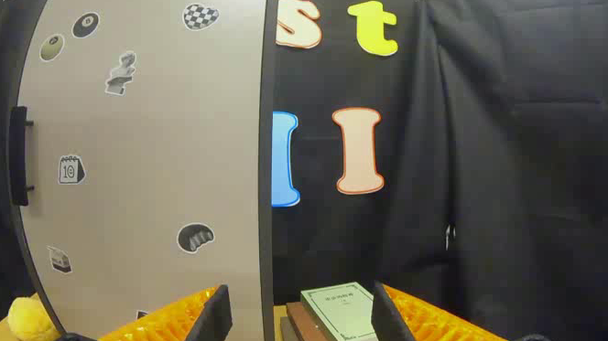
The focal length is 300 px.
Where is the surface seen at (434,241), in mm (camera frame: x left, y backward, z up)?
(-402, -819, -250)

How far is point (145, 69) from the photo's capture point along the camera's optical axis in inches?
11.78

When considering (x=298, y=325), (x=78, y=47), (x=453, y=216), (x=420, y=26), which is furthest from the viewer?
(x=420, y=26)

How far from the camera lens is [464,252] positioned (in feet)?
2.390

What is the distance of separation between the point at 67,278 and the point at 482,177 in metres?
0.957

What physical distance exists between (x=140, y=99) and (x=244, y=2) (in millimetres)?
193

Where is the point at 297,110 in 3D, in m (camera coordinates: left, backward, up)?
(0.023, -0.953, 0.227)

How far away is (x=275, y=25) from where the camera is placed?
1.078 feet

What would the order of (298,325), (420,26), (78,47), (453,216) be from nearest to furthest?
1. (78,47)
2. (298,325)
3. (453,216)
4. (420,26)

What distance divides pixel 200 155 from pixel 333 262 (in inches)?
32.06

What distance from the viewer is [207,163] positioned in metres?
0.329

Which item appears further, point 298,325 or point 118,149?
point 298,325

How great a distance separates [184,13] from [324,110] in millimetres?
724

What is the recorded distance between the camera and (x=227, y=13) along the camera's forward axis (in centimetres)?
31.4

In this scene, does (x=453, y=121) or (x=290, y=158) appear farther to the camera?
(x=290, y=158)

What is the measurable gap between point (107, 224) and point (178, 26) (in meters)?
0.298

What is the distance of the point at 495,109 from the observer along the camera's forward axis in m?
0.695

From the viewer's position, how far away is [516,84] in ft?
2.086

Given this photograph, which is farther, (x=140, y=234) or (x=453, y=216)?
(x=453, y=216)

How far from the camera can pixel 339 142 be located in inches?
39.53

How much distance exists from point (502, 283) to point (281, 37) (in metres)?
1.128

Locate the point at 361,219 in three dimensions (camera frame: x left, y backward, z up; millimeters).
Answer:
(-204, -1017, -200)

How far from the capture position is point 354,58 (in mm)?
1029
